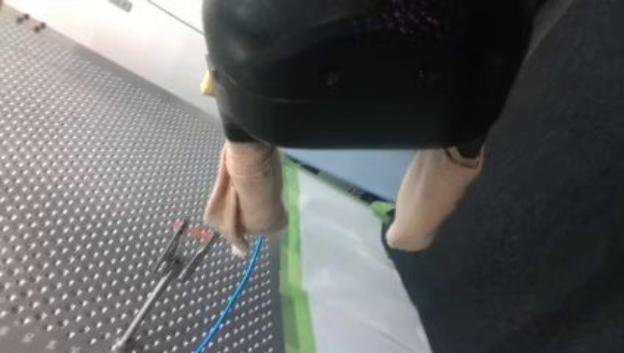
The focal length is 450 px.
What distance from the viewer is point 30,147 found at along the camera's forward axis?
580mm

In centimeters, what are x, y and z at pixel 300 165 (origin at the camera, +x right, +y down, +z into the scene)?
(-3.9, -6.1, 108.4)

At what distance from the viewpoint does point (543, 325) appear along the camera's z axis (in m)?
0.697

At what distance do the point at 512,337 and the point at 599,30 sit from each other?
0.580 metres

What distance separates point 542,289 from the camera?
72.4 centimetres

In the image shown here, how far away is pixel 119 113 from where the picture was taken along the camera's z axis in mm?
772

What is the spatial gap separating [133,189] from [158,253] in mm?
124

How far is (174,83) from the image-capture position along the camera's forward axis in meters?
1.182

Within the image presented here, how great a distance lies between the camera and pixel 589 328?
64.5 cm

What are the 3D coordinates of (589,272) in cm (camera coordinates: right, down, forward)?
(41.3, 12.5, 68.0)

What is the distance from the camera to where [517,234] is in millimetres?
800

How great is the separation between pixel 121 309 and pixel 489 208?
673 millimetres

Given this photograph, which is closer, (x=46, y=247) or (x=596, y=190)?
(x=46, y=247)

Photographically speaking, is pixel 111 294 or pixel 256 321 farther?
pixel 256 321

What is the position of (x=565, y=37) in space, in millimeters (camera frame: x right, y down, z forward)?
(485, -299, 875)

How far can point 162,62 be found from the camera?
4.267ft

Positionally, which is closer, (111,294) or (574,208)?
(111,294)

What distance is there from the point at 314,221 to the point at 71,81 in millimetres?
499

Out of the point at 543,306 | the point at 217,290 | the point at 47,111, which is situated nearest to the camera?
the point at 217,290

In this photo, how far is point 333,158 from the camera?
45.71 inches

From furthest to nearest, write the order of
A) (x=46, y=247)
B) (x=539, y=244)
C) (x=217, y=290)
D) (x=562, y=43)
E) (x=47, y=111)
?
(x=562, y=43) > (x=539, y=244) > (x=47, y=111) > (x=217, y=290) > (x=46, y=247)

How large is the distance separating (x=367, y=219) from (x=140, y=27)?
83.9 centimetres

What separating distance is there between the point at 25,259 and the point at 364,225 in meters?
0.711
